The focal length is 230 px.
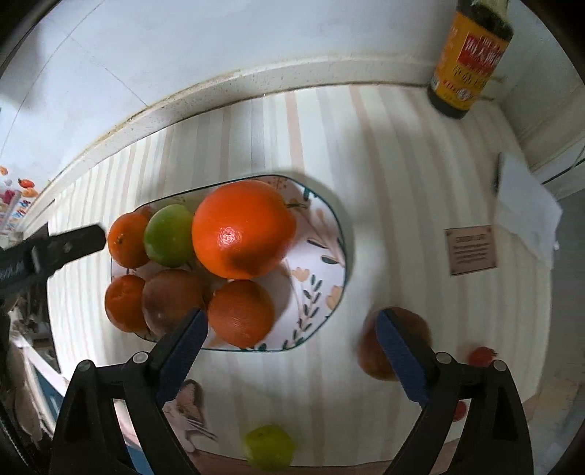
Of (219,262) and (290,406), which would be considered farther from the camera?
(290,406)

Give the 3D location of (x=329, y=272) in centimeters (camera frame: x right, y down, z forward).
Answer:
(3.2, 2.0, 18.7)

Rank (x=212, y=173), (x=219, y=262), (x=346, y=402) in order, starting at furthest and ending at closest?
(x=212, y=173)
(x=346, y=402)
(x=219, y=262)

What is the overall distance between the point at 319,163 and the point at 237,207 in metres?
0.117

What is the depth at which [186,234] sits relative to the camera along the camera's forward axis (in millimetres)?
188

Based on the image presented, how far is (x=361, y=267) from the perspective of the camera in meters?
0.202

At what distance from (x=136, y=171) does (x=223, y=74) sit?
18.7cm

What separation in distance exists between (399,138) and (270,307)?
0.724 feet

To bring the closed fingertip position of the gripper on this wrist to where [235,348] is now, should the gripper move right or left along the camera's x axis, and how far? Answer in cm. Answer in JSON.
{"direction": "left", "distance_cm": 5.1}

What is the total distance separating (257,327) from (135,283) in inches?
5.57

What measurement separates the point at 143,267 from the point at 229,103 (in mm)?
239

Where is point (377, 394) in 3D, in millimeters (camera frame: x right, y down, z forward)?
(87, 148, 182)

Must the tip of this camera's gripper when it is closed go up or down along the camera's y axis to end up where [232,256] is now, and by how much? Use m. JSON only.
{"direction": "up", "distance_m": 0.031}

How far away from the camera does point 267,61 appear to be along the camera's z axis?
0.655 feet

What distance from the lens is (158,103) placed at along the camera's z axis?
0.740 feet

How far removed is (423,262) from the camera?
19.3 cm

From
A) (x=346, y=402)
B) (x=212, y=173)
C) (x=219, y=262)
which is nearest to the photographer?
(x=219, y=262)

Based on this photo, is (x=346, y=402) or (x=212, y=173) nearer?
(x=346, y=402)

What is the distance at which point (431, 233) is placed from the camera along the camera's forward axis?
194 millimetres

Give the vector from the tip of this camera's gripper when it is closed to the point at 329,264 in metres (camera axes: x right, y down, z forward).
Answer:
(0.031, -0.023, 0.059)

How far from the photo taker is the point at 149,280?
0.172m

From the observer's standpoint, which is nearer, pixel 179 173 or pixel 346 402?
pixel 346 402

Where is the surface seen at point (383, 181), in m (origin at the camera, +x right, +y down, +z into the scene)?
(0.093, -0.068, 0.208)

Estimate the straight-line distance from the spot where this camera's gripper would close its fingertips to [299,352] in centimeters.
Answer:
9.5

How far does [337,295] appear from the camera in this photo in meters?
0.175

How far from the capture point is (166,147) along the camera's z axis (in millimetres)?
261

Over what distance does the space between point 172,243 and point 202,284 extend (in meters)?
0.046
